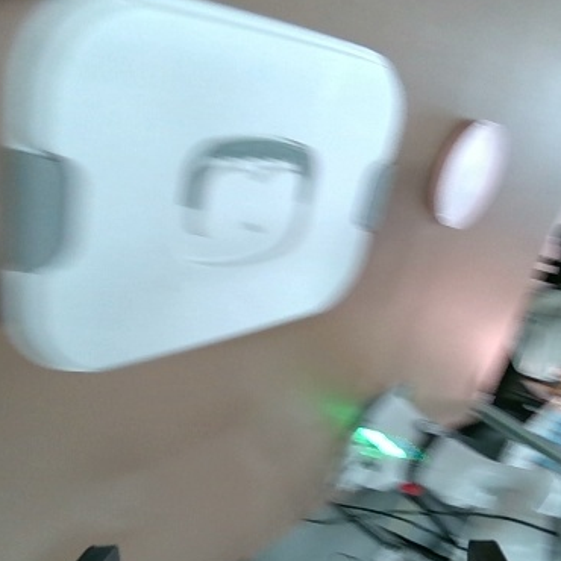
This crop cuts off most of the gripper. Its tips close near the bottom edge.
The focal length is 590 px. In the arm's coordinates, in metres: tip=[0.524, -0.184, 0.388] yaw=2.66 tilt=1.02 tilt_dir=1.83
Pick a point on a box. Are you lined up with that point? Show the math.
Box: pixel (178, 161)
Where the gripper would land, going straight down: left of the picture
Error right in the picture ~ 0.138 m
Error up in the picture ~ -0.019 m
Picture right, in the arm's axes = (cos(yaw), sin(yaw)) = (cos(2.66), sin(2.66)) = (-0.886, 0.463)
Picture up, in the arm's axes = (-sin(yaw), cos(yaw)) = (-0.463, -0.886)
Move = error right * picture right + error up * picture up = 0.138 * (-0.886, 0.463) + (-0.019) * (-0.463, -0.886) = (-0.113, 0.081) m
Goal = tip + move = (0.524, -0.184) + (-0.113, 0.081) = (0.411, -0.103) m
Length of the move = sqrt((-0.113)**2 + 0.081**2) = 0.139 m
Lined up (within 0.02 m)? 0.139 >= 0.02, so no
